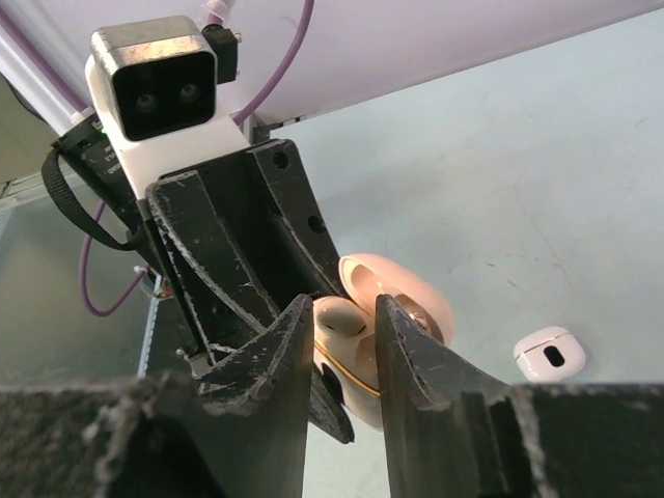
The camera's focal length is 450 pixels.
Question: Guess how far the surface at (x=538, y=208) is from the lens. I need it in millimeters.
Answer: Approx. 484 millimeters

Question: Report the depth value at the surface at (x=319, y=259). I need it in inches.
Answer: Approx. 7.5 inches

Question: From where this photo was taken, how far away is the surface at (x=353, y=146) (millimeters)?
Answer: Approx. 641 millimeters

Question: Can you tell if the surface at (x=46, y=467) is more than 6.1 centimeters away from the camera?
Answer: No

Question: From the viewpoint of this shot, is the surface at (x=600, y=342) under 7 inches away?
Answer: No

